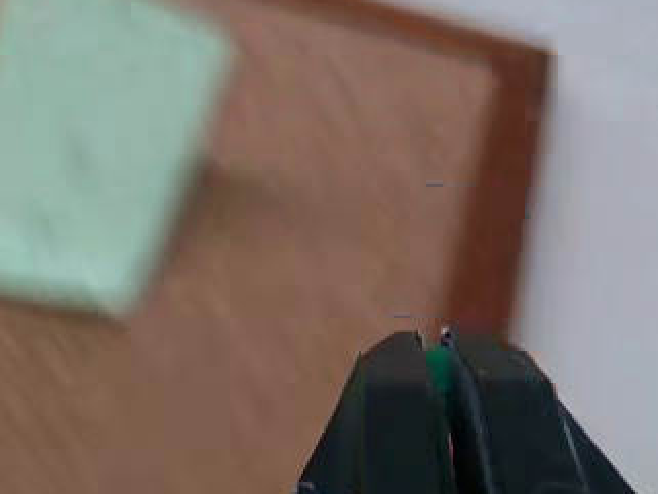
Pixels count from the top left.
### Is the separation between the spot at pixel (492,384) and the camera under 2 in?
No

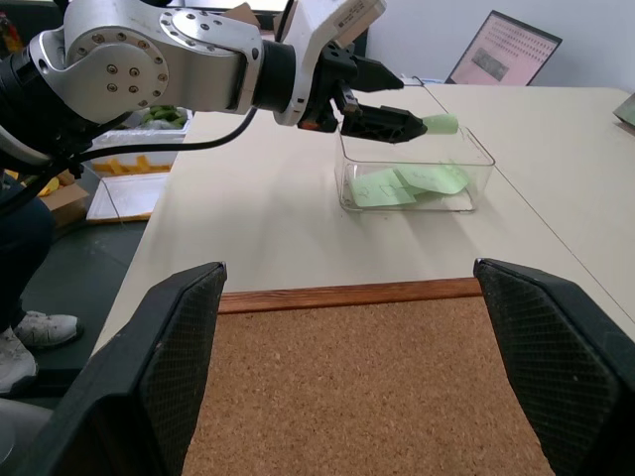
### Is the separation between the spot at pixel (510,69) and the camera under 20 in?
No

